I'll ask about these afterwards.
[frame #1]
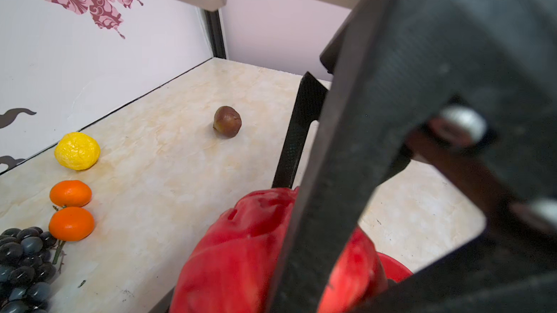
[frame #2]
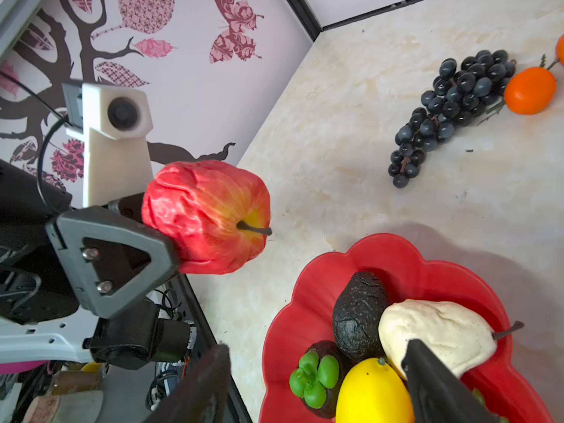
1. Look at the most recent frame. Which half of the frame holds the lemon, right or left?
right
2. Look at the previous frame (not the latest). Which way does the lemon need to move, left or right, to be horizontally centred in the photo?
right
